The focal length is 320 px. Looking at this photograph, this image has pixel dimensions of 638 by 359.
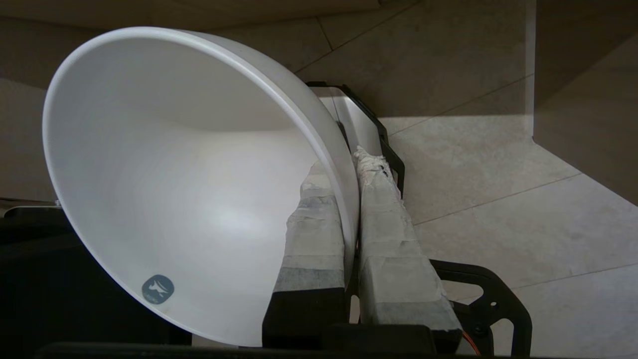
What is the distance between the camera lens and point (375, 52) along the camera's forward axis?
3.342 feet

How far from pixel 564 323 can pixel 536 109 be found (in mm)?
799

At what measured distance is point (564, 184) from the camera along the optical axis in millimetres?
986

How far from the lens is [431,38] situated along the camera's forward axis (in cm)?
96.1

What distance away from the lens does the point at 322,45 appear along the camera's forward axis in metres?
1.057

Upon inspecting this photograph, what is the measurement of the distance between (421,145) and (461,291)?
54.8 cm

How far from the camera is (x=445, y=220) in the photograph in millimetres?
1133

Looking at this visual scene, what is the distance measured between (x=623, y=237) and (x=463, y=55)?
2.487 ft

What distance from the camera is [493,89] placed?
0.955 meters

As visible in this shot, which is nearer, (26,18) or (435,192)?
(26,18)

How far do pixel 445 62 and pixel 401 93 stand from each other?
0.510ft

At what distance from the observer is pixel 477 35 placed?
922 millimetres

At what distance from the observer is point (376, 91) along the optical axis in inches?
41.58

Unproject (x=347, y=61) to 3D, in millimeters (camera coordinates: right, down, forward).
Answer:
(85, -393, 1052)

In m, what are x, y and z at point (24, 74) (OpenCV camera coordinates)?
(-0.779, -0.278, 0.833)

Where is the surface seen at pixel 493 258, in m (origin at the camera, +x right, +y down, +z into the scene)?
(0.609, 0.276, 1.131)

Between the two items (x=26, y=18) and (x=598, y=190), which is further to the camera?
(x=598, y=190)

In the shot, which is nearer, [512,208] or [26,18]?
[26,18]

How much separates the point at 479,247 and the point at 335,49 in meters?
0.847

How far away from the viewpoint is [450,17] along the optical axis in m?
0.928

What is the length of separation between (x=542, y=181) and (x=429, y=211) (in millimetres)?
356
